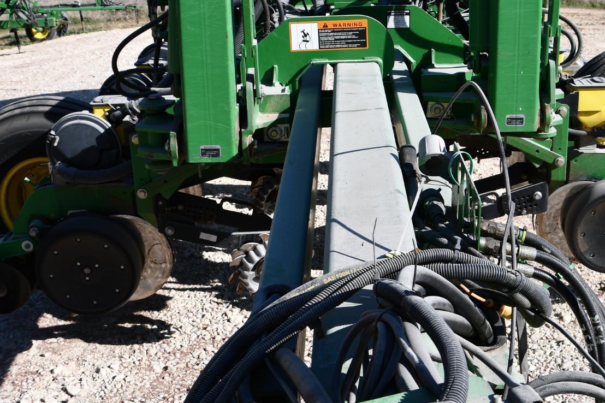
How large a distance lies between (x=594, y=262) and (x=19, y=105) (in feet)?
10.6

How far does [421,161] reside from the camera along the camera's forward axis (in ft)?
7.61

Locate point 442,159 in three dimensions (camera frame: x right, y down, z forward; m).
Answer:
(0.40, -0.12, 2.33)

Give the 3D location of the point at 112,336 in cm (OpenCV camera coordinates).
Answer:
(-94, 67, 430)

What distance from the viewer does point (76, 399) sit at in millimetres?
3684

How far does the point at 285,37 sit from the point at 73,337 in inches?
72.4

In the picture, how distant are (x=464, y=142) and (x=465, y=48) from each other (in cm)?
50

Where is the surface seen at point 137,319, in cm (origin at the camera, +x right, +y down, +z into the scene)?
(-85, 61, 446)

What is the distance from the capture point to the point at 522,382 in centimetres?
138

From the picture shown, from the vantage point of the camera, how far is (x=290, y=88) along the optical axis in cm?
411

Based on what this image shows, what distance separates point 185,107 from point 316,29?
916 mm

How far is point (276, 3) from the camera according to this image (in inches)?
184

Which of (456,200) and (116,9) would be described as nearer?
(456,200)

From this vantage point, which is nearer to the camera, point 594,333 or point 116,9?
point 594,333

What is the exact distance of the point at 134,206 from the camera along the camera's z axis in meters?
4.10

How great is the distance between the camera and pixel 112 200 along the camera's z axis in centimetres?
409

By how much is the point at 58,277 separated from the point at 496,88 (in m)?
2.21

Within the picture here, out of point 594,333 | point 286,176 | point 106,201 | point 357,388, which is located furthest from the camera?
point 106,201

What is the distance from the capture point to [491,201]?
2.63 m

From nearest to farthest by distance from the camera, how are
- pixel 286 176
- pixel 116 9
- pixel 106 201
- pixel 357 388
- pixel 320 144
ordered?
pixel 357 388 < pixel 286 176 < pixel 320 144 < pixel 106 201 < pixel 116 9

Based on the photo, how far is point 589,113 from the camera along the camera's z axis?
4.03m

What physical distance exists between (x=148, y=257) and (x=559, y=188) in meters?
2.00

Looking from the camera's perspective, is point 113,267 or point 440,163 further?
point 113,267
